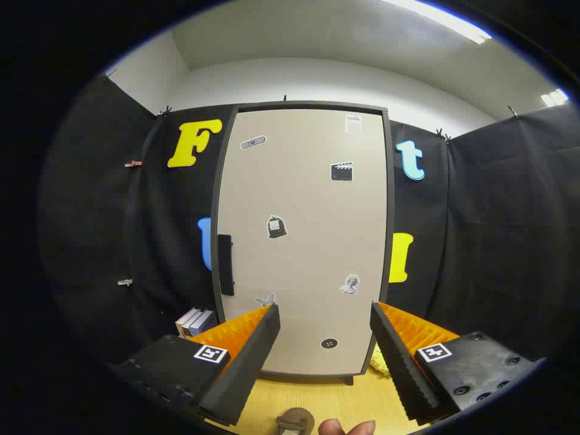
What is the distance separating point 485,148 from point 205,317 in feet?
5.55

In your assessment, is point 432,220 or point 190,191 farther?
point 432,220

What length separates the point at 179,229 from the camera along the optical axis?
80.2cm

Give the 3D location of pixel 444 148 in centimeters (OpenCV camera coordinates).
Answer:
(111.4, -62.3, 105.6)

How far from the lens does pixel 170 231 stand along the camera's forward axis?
793mm

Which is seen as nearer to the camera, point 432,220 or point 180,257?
point 180,257

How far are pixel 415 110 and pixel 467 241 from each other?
3.803 feet

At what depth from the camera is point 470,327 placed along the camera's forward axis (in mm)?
608

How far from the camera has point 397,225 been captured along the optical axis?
1.01 metres

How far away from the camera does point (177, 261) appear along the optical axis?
2.559ft

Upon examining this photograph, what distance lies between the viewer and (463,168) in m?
0.92

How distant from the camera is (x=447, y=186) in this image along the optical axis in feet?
3.40

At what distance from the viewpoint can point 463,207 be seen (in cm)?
91.5

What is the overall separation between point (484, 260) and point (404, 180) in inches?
29.55

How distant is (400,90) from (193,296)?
2.05 m

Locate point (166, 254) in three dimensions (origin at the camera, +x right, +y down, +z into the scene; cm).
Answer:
(-58.0, 17.9, 77.4)

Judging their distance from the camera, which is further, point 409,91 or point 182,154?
point 409,91

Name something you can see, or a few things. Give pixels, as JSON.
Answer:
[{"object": "stickered shoe cabinet", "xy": [302, 241]}, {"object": "wooden floor", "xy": [327, 399]}]
